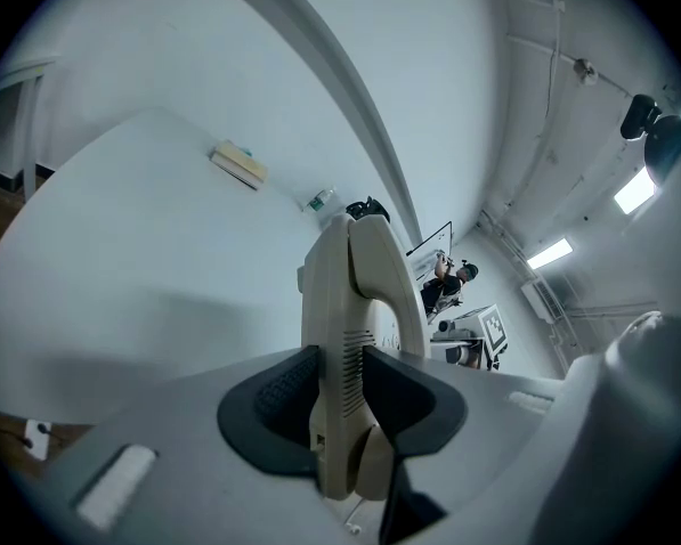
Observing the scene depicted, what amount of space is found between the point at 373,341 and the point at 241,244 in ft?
1.25

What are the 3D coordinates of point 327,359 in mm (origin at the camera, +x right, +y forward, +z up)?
(-8, 108, -58)

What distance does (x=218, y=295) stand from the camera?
0.832ft

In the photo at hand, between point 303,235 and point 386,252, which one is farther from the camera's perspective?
point 303,235

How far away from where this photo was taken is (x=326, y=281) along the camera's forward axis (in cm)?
11.7

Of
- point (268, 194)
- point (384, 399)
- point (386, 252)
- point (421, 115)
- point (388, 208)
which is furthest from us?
point (388, 208)

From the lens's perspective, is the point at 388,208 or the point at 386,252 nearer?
the point at 386,252

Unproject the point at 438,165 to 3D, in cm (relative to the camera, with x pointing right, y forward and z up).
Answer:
(94.8, 136.5, 102.3)

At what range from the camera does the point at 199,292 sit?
22.6 centimetres

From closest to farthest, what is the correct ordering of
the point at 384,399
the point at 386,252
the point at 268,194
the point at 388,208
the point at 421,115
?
the point at 384,399 → the point at 386,252 → the point at 268,194 → the point at 421,115 → the point at 388,208

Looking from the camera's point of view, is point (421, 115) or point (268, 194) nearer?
point (268, 194)

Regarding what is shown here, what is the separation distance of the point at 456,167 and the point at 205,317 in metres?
2.27

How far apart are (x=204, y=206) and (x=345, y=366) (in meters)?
0.45

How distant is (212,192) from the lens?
1.250 ft

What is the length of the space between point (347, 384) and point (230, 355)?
20.1 cm

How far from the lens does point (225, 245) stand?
33.0 cm

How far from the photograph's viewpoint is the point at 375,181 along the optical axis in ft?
4.46

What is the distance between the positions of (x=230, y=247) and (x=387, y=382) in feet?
1.27

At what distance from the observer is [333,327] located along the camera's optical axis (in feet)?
0.36

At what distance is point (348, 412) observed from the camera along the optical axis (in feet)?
0.34

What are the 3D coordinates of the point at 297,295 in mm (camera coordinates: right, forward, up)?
(-113, 439, -61)

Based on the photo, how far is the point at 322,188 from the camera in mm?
1180

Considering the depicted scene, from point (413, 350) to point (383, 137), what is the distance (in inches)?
53.75
